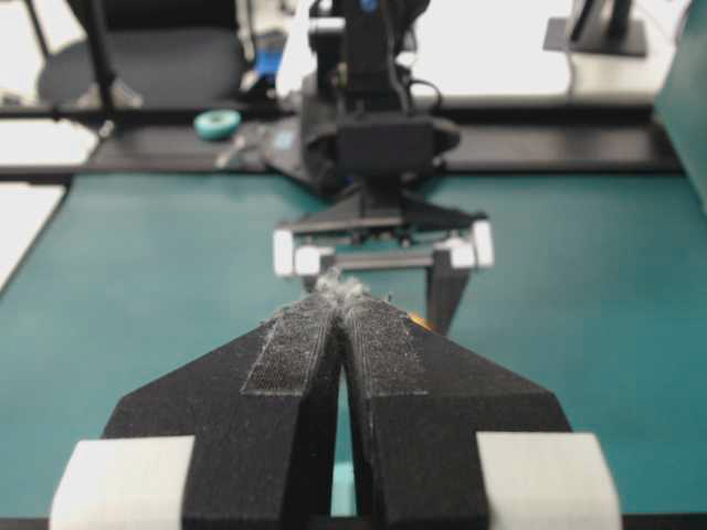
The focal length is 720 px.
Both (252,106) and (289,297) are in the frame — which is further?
(252,106)

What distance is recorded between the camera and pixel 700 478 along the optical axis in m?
0.37

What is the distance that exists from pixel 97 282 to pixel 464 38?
0.70m

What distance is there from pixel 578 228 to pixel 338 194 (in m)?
0.20

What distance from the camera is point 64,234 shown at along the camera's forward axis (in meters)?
0.57

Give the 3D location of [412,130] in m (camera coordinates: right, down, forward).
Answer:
(0.031, -0.070, 0.348)

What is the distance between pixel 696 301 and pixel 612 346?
0.09 metres

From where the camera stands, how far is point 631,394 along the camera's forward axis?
42.0 centimetres

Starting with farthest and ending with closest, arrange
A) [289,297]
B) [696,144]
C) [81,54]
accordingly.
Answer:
1. [81,54]
2. [696,144]
3. [289,297]

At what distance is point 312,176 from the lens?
0.61 m

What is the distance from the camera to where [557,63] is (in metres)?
0.93

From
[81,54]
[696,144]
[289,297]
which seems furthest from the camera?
[81,54]

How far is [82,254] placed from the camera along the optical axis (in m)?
0.55

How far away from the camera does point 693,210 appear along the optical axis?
2.008 feet

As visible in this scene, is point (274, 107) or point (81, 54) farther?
point (81, 54)

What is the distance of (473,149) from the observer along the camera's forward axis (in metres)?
0.69

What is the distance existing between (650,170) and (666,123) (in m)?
0.06

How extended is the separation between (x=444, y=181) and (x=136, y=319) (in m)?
0.31

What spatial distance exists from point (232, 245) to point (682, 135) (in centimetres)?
41.0

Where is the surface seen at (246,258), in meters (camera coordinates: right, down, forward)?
(-0.077, -0.012, 0.544)

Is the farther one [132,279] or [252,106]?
[252,106]

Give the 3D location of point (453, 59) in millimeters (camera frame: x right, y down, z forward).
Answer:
(137, -285, 945)

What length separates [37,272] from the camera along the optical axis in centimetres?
52.8
